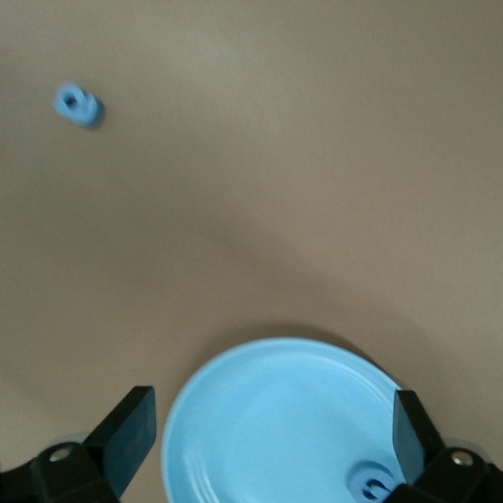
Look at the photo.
forward reach from fingertips to the blue plate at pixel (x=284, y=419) = 132 millimetres.
gripper line to the blue plate, vertical (wrist cam) = Down: 72 millimetres.
